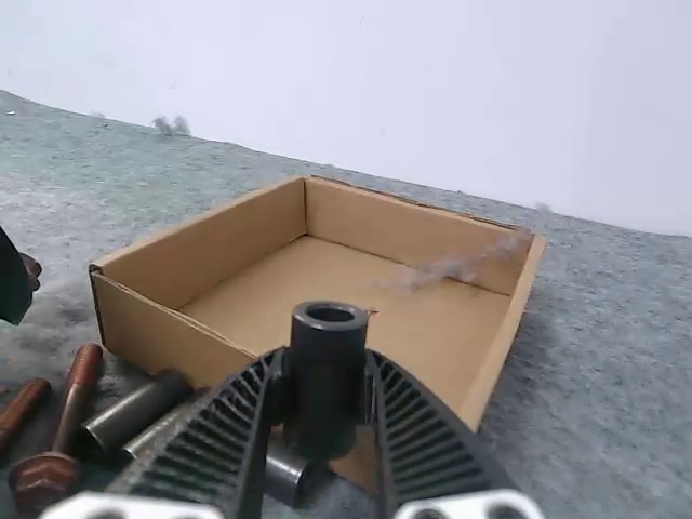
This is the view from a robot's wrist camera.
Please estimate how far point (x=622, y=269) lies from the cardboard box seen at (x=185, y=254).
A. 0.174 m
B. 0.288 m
B.
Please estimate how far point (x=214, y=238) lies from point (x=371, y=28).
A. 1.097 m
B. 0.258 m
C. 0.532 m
B.
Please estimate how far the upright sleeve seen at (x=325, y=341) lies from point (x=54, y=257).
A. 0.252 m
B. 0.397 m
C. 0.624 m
A.
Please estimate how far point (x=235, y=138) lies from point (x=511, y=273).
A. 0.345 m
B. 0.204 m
A.
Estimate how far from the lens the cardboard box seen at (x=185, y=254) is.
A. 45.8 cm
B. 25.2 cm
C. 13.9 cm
B.
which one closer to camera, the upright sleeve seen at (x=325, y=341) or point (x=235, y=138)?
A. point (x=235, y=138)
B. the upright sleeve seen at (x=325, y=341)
B.
